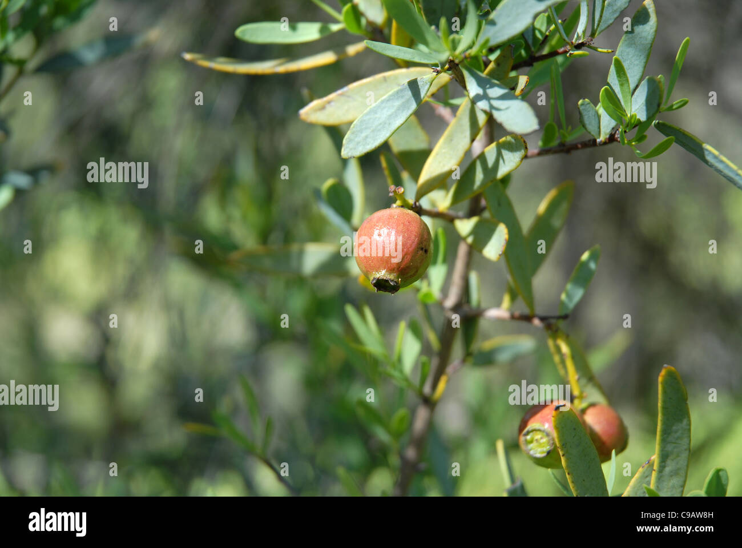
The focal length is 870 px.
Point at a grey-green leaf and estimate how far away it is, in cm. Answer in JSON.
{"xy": [285, 32], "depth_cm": 23.5}
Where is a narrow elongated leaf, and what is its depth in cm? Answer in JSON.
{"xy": [274, 62], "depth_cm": 23.9}
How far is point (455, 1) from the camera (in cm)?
20.0
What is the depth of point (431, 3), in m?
0.200
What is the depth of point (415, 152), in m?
0.232
